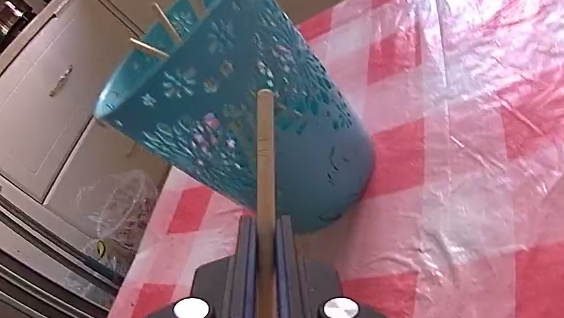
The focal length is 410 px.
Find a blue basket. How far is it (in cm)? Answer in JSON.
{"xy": [190, 105], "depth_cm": 20.2}
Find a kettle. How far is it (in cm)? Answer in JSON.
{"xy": [5, 14], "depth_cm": 134.9}
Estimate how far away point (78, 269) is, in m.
0.775
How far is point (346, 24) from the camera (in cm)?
43.4
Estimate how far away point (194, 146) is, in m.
0.220
